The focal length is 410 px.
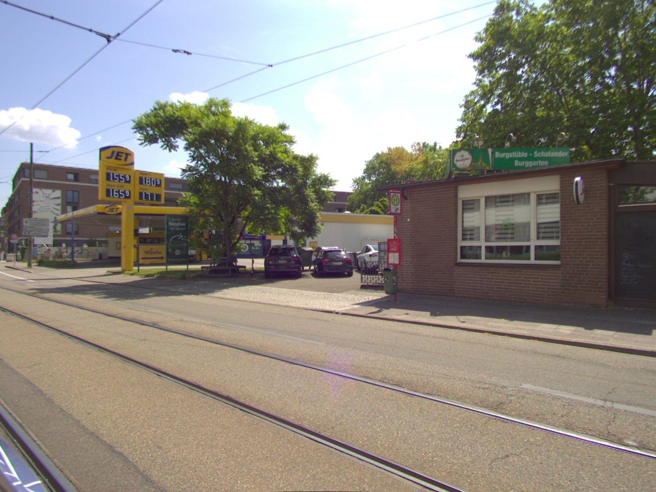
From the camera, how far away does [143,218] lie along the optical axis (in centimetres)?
4300

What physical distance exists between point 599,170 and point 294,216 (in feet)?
60.5

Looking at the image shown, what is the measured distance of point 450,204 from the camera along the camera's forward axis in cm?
1211

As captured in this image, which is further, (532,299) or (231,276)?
(231,276)

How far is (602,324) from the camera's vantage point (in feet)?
25.8

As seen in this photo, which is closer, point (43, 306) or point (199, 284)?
point (43, 306)

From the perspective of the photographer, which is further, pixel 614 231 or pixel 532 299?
pixel 532 299

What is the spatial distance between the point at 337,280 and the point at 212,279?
6.43 meters

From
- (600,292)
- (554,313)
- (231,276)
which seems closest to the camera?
(554,313)

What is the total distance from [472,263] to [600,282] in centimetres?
310

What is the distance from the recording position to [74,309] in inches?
410

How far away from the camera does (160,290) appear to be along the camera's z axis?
15.8 meters

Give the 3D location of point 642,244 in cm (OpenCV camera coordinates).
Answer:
(720, -4, 945)

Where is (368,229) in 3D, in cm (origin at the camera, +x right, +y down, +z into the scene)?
(378, -148, 3792)

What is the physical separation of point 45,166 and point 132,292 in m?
78.5

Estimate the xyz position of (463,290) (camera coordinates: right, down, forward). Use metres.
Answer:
(3.90, 1.24, 11.81)

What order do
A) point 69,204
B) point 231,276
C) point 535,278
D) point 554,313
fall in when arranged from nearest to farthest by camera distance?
point 554,313 < point 535,278 < point 231,276 < point 69,204

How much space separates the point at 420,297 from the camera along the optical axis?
12142 millimetres

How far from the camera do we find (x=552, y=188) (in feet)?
34.8

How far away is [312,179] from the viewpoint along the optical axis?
2442cm

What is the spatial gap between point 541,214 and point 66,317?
1195 centimetres

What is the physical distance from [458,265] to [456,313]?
2.96 metres

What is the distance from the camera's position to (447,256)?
40.0 feet
